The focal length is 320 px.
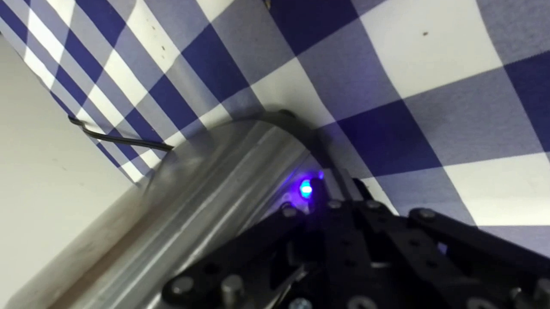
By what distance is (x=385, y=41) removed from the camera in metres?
0.147

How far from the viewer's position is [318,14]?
0.157 m

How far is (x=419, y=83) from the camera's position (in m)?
0.150

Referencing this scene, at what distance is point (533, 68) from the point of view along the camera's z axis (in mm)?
122

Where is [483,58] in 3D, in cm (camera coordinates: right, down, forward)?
(8.5, -4.0, 12.9)

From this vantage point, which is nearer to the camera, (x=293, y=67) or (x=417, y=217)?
(x=417, y=217)

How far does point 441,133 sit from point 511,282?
80 millimetres

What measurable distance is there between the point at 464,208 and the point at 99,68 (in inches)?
13.30

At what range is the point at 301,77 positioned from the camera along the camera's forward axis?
0.186 m

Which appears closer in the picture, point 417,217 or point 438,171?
point 417,217

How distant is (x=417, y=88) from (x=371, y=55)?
0.027 meters

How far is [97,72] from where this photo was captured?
32.5cm

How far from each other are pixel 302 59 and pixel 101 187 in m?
0.632

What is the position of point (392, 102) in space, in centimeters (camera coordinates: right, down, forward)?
(6.1, -2.8, 16.4)

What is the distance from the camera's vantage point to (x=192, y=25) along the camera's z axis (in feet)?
0.686

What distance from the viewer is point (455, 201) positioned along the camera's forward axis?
0.181 m

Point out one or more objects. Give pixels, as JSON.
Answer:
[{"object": "blue light", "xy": [306, 189]}]

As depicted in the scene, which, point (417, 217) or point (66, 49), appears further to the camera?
point (66, 49)
